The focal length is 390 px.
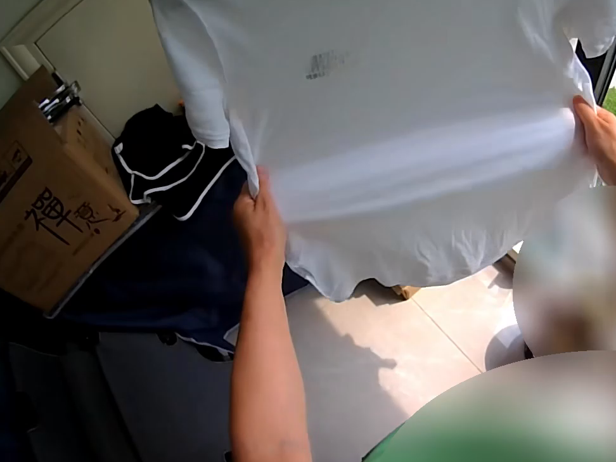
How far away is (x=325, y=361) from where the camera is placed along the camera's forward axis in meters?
1.288

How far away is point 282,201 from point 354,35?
0.712 ft

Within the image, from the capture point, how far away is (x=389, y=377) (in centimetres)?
125.9

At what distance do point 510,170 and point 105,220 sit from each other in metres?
0.815

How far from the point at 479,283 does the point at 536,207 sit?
36.55 inches

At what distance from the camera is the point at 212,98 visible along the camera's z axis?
349 mm

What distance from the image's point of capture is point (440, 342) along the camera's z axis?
1278mm

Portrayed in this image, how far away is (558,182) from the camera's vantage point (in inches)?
17.87

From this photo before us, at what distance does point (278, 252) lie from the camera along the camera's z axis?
0.438 meters

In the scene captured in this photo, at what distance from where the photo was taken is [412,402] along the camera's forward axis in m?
1.187

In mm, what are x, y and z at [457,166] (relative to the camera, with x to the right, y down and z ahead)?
(174, -79, 432)

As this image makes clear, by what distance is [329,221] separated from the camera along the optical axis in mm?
491

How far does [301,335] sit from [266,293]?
3.266 feet

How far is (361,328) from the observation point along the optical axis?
137.4cm

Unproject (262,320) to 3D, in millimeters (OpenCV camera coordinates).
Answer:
(-48, 88, 384)

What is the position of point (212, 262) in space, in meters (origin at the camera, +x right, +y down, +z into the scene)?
(-0.295, 0.091, 1.167)
